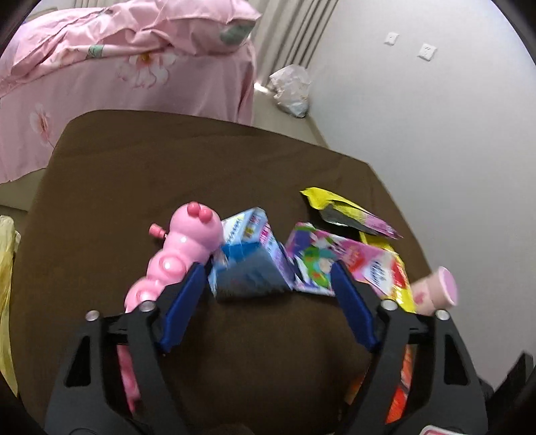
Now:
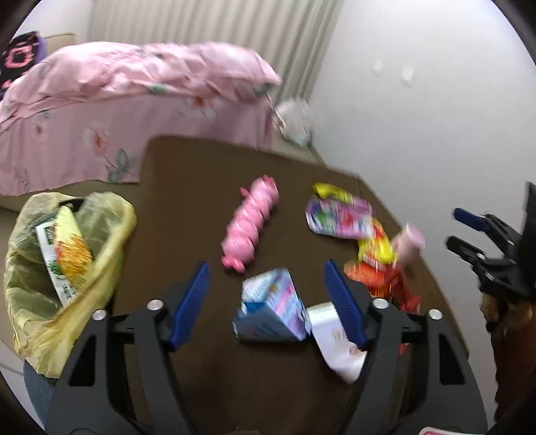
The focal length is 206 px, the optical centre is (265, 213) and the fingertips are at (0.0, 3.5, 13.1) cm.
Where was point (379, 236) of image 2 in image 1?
[398, 280]
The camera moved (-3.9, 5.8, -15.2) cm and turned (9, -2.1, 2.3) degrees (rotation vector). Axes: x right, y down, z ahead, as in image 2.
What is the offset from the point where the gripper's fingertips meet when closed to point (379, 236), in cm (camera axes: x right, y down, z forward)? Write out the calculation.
Match in image 1: (398, 280)
Lens distortion: too large to triangulate
Depth by eye ≈ 31.5 cm
Right of the camera ≈ 19.5 cm
Down from the camera ≈ 4.0 cm
From the fingertips = (right, down, depth) - fingertips = (19.5, 4.0, 31.5) - (0.0, 3.5, 13.1) = (19.5, 0.5, 18.4) cm
Between the fingers? no
